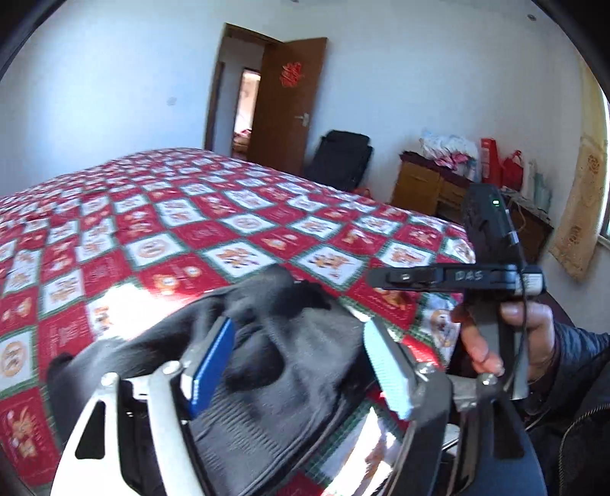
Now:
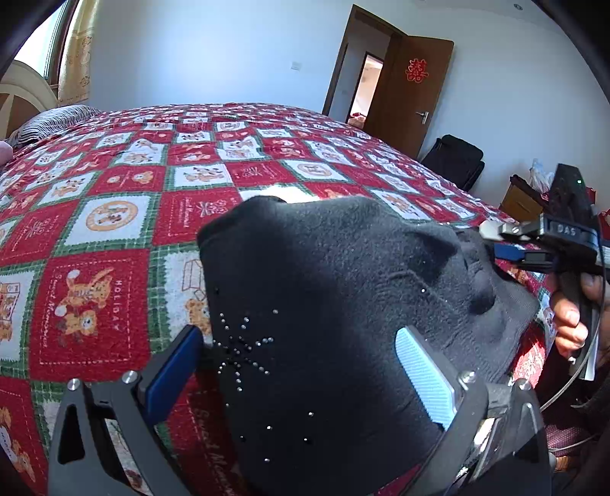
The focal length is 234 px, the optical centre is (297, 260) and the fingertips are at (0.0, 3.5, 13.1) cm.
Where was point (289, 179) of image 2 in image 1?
[126, 272]
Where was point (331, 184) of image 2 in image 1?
[162, 264]
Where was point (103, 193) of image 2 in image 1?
[3, 335]
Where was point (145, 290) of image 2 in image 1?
[47, 420]
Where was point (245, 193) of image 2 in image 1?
[90, 305]
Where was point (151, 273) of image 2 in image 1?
[45, 406]
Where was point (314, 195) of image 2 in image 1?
[144, 288]
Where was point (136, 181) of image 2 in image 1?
[19, 314]
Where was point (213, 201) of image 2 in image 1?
[68, 324]
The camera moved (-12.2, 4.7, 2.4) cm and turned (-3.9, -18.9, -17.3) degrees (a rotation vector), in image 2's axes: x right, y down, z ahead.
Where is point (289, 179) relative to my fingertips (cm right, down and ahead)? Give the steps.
Same point in image 1: (126, 272)
Lens distortion: too large to triangulate
Depth ≈ 29.5 cm
Right of the camera ≈ -1.1 cm
Down from the camera ≈ -10.7 cm
Offset = (right, down, depth) - fingertips = (-1.1, -10.7, 29.5) - (0.0, 3.5, 13.1) = (-1.1, -14.2, 16.4) cm
Between the fingers? no
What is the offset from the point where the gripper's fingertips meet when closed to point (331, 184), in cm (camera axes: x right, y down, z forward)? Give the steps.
Same point in image 1: (162, 264)
Lens distortion: too large to triangulate
Depth ≈ 30.5 cm
Right of the camera ≈ 4.6 cm
Down from the camera ≈ -10.4 cm
Offset = (right, down, depth) - fingertips = (4.6, -10.4, 30.5) - (0.0, 3.5, 13.1) = (4.6, -13.9, 17.4) cm
Between the fingers? no
